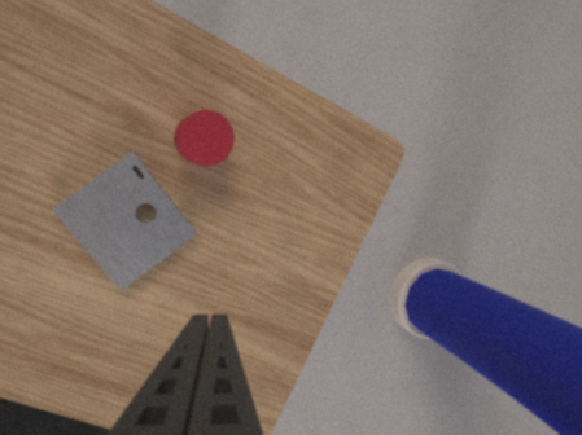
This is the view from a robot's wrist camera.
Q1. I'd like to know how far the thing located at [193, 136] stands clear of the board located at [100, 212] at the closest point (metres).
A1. 0.033 meters

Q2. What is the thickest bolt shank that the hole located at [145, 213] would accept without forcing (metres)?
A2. 0.019 meters

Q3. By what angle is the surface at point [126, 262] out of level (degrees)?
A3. 0°

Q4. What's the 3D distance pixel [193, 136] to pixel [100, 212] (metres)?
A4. 0.115 meters

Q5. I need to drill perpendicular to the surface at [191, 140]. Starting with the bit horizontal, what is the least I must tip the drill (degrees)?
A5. 90°

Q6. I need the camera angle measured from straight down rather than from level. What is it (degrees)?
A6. 21°

